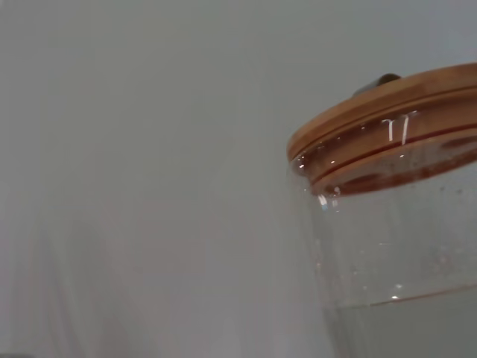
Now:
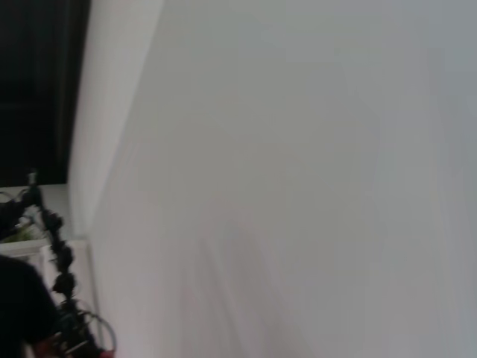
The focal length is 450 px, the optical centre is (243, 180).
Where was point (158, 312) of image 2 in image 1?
out of view
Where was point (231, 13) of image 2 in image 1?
out of view
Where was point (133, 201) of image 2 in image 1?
out of view
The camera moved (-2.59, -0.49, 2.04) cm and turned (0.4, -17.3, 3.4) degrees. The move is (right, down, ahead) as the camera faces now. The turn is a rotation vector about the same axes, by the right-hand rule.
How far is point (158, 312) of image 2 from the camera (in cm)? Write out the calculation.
Match in image 1: out of view, so can't triangulate
Estimated depth: about 166.2 cm
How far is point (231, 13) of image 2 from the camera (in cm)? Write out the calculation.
Match in image 1: out of view, so can't triangulate
Estimated depth: about 101.5 cm
